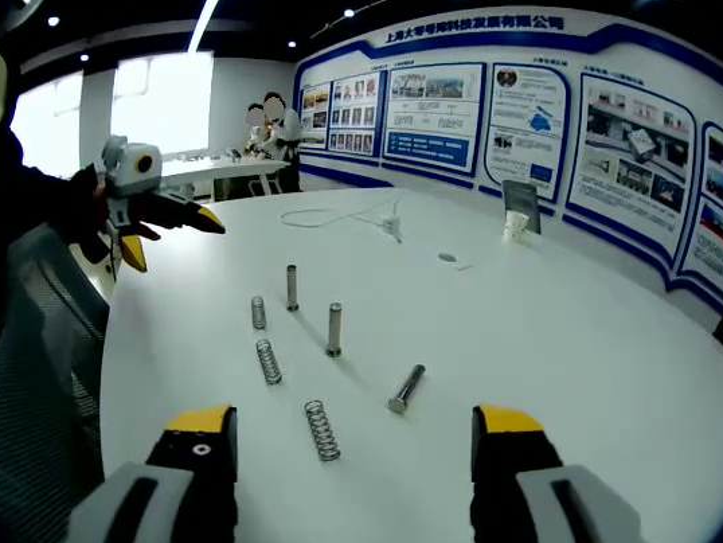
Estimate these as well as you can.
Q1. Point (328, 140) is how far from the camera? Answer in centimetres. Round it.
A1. 370 centimetres.

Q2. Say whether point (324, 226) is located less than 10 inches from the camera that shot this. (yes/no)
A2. No.

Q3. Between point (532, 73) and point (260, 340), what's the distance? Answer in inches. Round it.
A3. 95 inches.

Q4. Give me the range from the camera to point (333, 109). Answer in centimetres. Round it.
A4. 345 centimetres.

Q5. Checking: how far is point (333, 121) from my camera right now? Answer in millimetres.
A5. 3516 millimetres.

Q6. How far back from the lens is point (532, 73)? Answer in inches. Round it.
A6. 57 inches.

